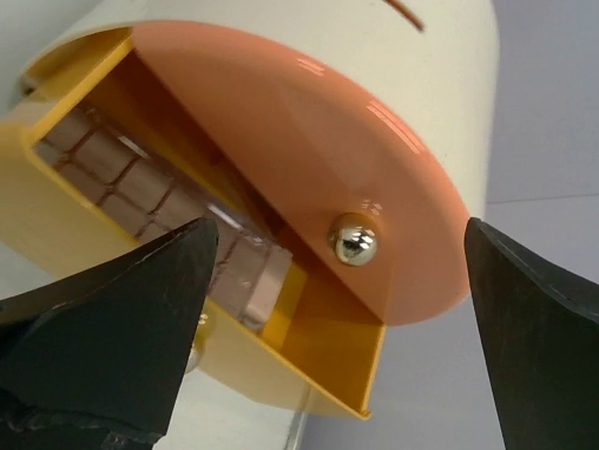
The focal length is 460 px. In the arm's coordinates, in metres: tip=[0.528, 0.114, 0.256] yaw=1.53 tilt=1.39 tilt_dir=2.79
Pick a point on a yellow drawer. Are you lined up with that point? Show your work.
Yellow drawer: at (309, 362)
Where the gripper would land if lowered straight down: (4, 270)
Gap right in the picture ≈ 0.132 m
Gap up in the picture ≈ -0.050 m
Picture right, in the arm's axes = (cos(yaw), sin(yaw)) = (cos(1.53), sin(1.53)) = (0.041, 0.999)
Picture up, in the arm's axes = (-sin(yaw), cos(yaw)) = (-0.999, 0.041)
Move = gap right · picture right + gap up · picture up = 0.132 · (0.041, 0.999) + (-0.050) · (-0.999, 0.041) = (0.055, 0.130) m
New position = tip + move = (0.528, 0.114) + (0.055, 0.130) = (0.583, 0.244) m
Length of the move = √(0.055² + 0.130²) = 0.141 m
Lined up (within 0.02 m)? 0.141 ≥ 0.02, so no
